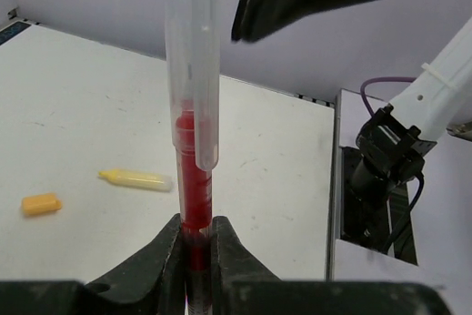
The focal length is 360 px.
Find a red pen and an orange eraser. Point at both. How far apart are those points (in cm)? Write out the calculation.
Red pen: at (191, 3), depth ≈ 7.3 cm
Orange eraser: at (34, 205), depth ≈ 44.0 cm
Difference across the image ≈ 22.8 cm
Depth difference = 44.0 - 7.3 = 36.7 cm
Straight-line distance = √(difference across the image² + depth difference²) = √(22.8² + 36.7²) = 43.2 cm
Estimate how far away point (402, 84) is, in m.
0.716
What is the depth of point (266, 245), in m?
0.475
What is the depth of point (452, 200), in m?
0.594
